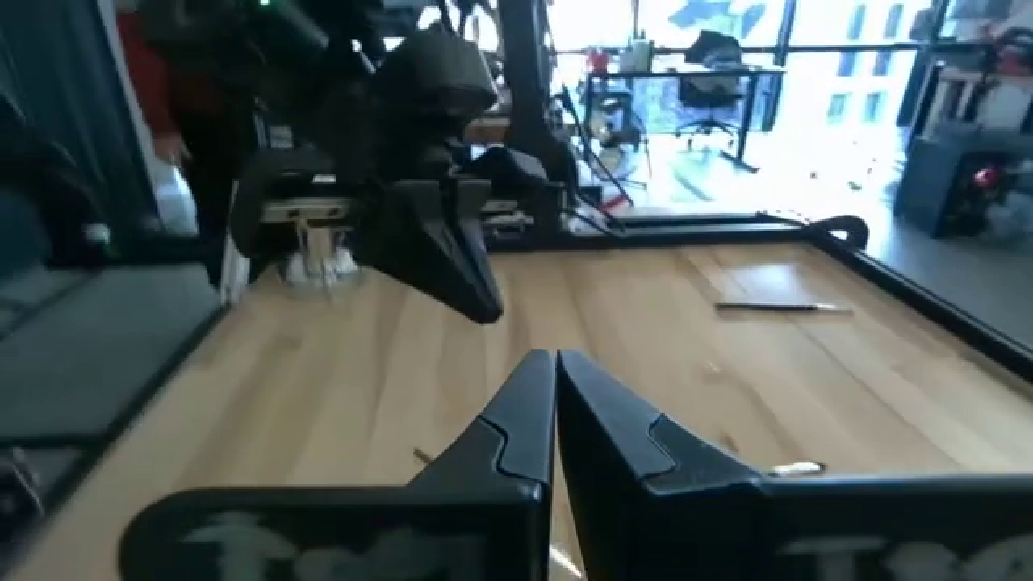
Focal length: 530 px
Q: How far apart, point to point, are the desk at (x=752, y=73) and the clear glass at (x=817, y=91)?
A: 534 mm
